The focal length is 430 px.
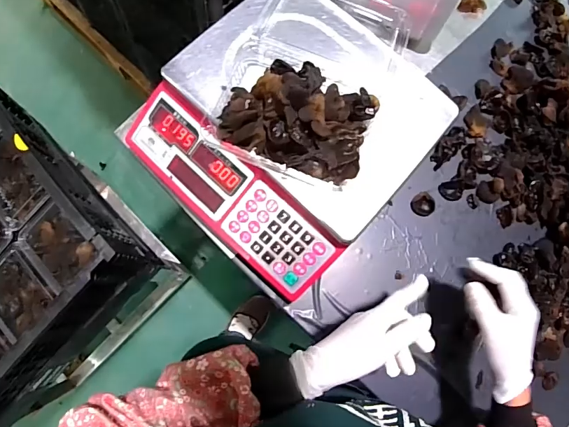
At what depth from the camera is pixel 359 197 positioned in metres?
0.456

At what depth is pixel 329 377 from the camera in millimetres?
353

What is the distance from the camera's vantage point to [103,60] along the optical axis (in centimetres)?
131.6

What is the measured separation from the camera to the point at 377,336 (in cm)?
37.6

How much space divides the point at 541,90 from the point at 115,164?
4.128 feet

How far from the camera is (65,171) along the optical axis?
649mm

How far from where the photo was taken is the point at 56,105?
1.315 metres

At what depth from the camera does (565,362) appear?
535 millimetres

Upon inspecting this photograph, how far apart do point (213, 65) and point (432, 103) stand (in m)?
0.261

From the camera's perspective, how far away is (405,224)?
1.841 feet

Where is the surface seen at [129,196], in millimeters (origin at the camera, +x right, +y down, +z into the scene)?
(-503, -51, 1333)

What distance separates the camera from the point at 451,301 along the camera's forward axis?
54.3cm

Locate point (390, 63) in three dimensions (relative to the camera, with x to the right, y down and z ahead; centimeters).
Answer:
(12.5, -17.6, 47.4)

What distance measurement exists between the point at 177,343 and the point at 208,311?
0.144 metres

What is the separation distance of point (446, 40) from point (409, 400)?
544 mm

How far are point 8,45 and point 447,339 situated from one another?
5.525 ft

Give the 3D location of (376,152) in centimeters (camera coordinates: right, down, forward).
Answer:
(10.1, -6.6, 45.7)

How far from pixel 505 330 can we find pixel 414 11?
0.419 m
